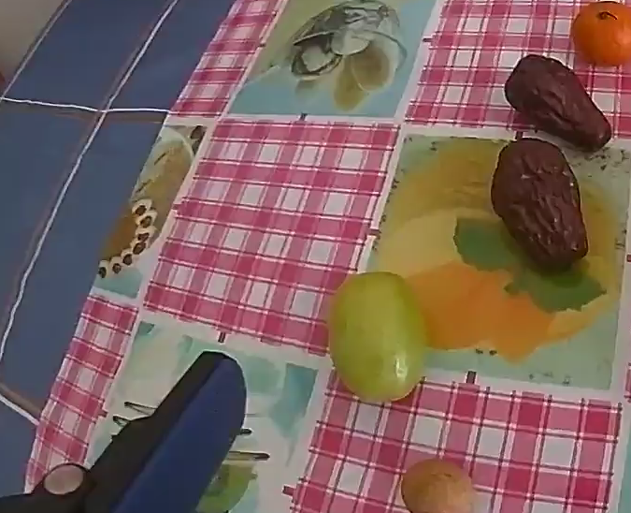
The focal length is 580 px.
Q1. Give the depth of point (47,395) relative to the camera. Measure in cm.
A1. The camera is 31.8 cm from point (47,395).

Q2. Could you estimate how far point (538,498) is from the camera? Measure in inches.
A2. Close to 7.6 in.

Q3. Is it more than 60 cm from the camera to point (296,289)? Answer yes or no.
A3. no

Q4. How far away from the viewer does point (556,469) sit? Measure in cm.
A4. Somewhere near 19.4 cm.

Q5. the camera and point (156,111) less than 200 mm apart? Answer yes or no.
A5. no

